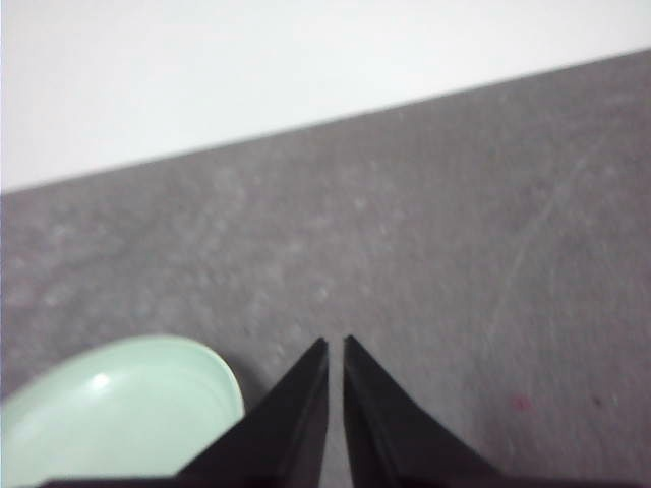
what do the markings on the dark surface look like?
it's mottled with pale specks and smudges, plus a faint light streak on the right side.
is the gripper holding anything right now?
no, the dark fingers at the bottom don't appear to be holding anything.
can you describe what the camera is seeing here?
a dark grey, worn-looking surface fills most of the view, with a bright white area beyond its far edge. a pale green dish sits at the lower left, partly cut off by the frame. two dark gripper fingers poke up from the bottom.
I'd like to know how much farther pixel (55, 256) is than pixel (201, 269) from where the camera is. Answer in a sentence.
The difference in camera distance, pixel (55, 256) minus pixel (201, 269), is 104 mm.
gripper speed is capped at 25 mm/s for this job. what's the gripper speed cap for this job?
it's capped at 25 mm/s.
